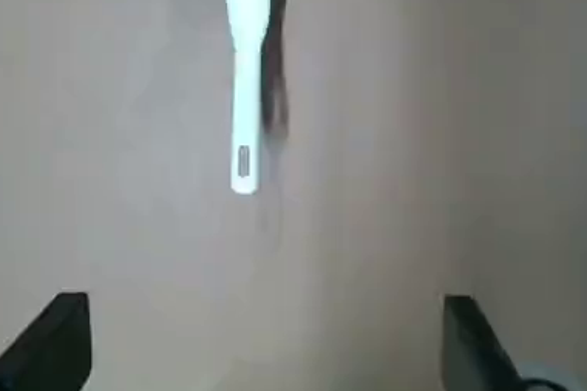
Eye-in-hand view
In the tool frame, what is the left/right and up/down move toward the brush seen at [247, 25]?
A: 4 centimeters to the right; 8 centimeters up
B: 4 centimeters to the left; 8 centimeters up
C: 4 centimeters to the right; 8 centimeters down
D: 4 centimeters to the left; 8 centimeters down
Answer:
B
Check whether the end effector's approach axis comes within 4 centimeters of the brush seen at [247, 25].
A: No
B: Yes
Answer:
A
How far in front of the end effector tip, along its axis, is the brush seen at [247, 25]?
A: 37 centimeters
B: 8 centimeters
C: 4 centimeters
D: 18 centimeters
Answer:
A
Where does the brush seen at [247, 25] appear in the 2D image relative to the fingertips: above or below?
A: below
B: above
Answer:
B
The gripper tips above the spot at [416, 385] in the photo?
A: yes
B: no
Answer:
A
